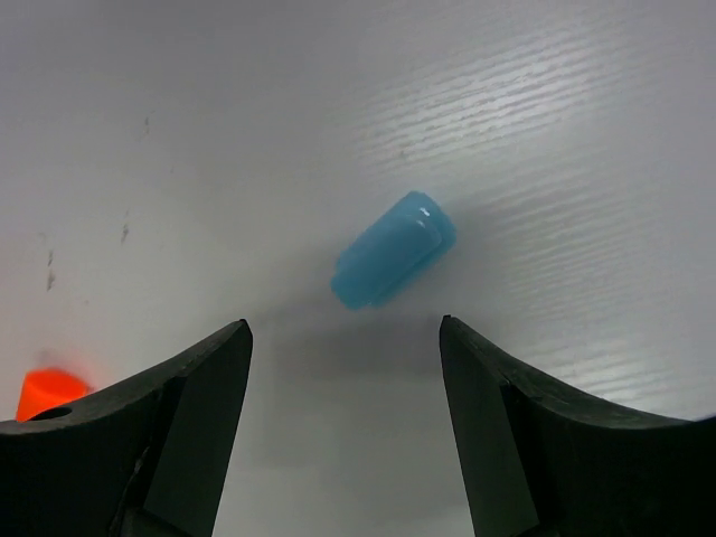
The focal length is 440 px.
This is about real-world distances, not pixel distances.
The distance separating the spot at [90, 166] and the spot at [552, 327] is roughly 0.193 metres.
From the spot at [321, 506] to the spot at [530, 135] it is 0.171 metres.
In camera coordinates, the spot at [552, 327] has a depth of 0.161 metres.
Measured point to point, the spot at [666, 248] and the spot at [610, 355] are 0.042 metres apart.
Of the spot at [90, 166] and the spot at [338, 38], the more distant from the viewpoint is the spot at [90, 166].
The camera sees the spot at [610, 355] at a depth of 0.159 metres.
